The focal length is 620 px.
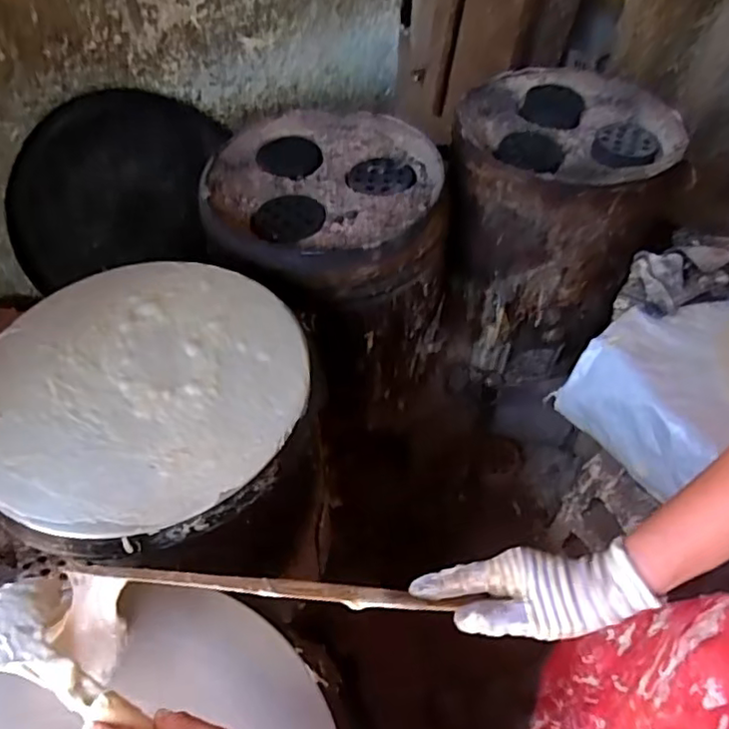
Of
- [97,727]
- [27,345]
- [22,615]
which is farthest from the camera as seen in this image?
[27,345]

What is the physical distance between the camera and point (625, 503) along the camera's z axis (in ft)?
3.542

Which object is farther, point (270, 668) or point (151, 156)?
point (151, 156)

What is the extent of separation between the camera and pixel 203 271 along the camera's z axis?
0.791 metres

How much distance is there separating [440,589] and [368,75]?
39.67 inches

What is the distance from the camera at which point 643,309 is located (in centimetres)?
104.6

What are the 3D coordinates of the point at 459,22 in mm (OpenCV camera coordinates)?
(338, -1215, 2270)

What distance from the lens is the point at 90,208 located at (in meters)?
1.077

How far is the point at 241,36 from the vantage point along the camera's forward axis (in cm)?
103.4

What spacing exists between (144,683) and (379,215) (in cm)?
65.3

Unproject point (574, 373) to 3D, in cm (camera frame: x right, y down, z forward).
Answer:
(35.0, 1.6, 103.1)

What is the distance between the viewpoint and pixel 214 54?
40.56 inches

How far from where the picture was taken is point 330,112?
1041 mm

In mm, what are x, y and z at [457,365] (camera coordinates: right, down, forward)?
(198, 3, 1327)

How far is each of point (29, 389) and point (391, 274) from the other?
1.571 feet

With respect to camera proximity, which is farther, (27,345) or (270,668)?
(27,345)

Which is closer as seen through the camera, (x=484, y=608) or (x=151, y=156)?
(x=484, y=608)

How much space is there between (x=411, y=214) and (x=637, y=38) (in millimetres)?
1273

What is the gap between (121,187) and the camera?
1.085 m

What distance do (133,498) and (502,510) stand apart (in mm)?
1098

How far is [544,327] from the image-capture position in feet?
3.813

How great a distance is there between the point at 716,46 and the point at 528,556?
181.6 centimetres

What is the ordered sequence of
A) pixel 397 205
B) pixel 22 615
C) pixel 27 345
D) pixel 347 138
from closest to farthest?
pixel 22 615 < pixel 27 345 < pixel 397 205 < pixel 347 138
